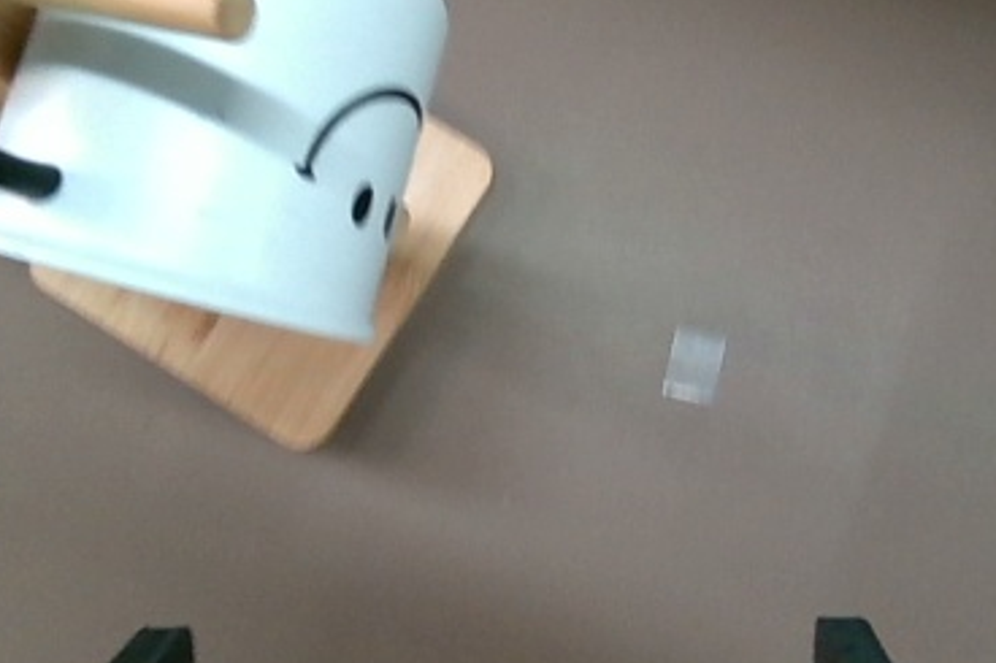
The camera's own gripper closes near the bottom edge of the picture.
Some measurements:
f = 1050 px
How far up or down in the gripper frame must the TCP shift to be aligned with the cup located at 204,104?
Up: 8.7 cm.
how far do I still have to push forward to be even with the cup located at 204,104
~4.9 cm.
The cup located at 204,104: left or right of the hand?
Left.
